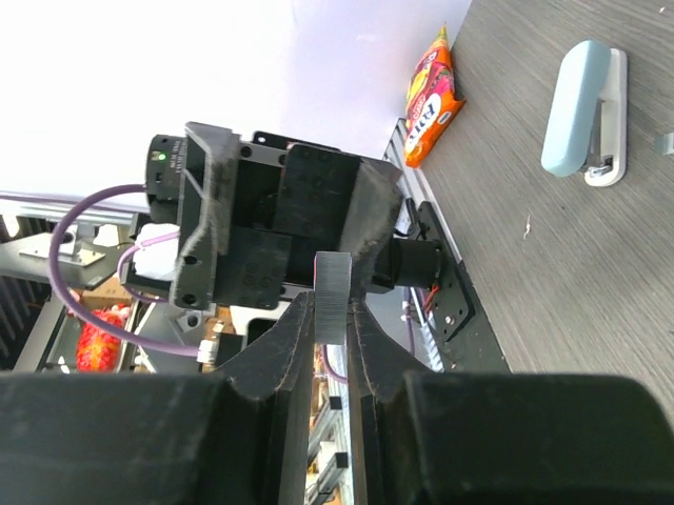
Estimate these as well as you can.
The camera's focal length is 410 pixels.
<question>Estimate how far from the lens the staples at (335, 279) is.</question>
<answer>14.7 centimetres</answer>
<question>Straight-line distance, pixel (447, 236) to the staples at (335, 279)?</question>
<answer>41.6 centimetres</answer>
<question>Any idea how far pixel (17, 251) is from pixel (367, 86)?</question>
<answer>69.5 centimetres</answer>
<question>How far is pixel (447, 236) from where the picture was taken?</question>
<answer>53.7 centimetres</answer>
<question>what is distance of pixel (17, 251) to the camera</question>
<answer>74.7 centimetres</answer>
